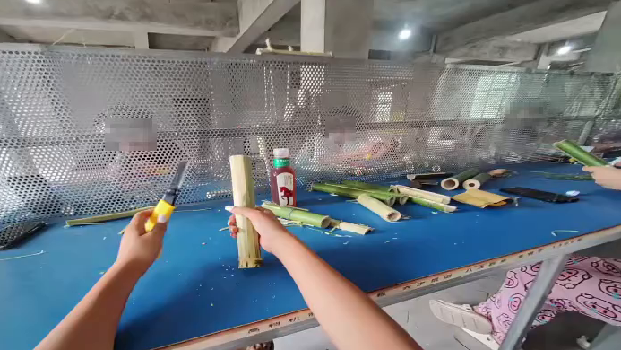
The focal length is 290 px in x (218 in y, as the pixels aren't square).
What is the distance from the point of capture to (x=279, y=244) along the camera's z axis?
0.384m

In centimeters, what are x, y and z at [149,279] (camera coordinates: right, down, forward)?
(-24.2, 20.8, 37.2)

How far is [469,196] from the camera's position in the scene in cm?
86.1

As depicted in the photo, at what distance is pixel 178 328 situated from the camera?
0.878ft

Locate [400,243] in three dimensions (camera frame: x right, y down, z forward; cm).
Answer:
(16.4, 17.0, 53.4)

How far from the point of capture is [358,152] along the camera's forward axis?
1.648m

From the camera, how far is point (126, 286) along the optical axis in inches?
11.11

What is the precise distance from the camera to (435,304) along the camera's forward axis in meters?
1.438

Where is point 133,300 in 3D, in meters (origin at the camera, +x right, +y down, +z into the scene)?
(-0.229, 0.216, 0.312)

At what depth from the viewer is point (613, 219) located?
29.12 inches

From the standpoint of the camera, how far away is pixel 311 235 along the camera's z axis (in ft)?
1.884

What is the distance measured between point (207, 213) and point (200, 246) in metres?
0.234

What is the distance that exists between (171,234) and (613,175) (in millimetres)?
1254

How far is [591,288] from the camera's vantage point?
0.956 metres
